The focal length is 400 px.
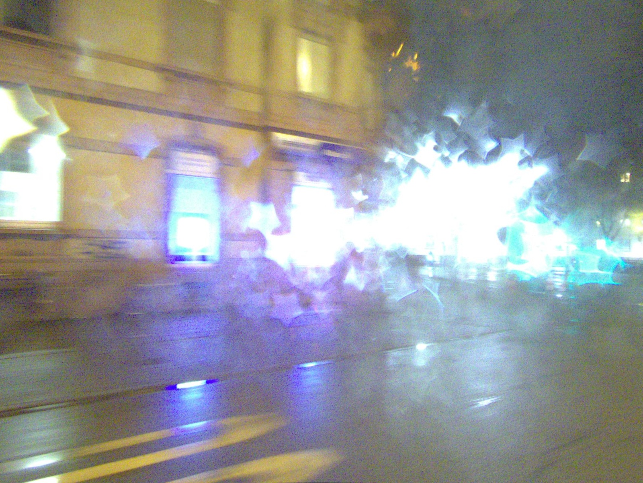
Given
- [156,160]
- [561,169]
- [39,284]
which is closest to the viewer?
[39,284]

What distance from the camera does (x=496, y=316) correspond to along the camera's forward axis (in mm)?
8773

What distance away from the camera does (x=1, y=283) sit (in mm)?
7650

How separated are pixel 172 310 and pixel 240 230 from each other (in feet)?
8.29

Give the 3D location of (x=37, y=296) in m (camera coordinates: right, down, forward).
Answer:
(-5.75, 1.06, 7.99)

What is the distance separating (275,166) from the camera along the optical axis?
1063 centimetres

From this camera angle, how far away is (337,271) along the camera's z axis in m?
11.5

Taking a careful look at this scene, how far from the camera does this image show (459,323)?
8611mm

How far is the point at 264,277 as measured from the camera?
10270mm

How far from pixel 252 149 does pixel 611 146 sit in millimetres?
18374

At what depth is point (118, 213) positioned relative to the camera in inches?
349

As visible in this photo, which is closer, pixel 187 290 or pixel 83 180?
pixel 83 180

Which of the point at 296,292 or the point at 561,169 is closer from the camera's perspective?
the point at 296,292

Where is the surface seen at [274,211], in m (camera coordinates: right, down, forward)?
(-1.26, -0.76, 10.60)

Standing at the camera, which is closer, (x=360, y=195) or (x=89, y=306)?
(x=89, y=306)

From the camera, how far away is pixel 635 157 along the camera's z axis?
60.1 feet

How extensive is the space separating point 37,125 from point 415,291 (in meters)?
10.9

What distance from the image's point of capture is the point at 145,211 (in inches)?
361

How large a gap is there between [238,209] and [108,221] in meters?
2.99

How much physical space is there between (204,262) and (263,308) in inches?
76.8

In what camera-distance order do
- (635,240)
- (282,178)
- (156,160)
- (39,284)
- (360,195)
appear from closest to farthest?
(39,284) < (156,160) < (282,178) < (360,195) < (635,240)

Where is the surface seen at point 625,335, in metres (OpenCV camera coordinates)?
(5.67, 1.68, 7.37)

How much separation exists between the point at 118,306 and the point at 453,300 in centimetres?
850
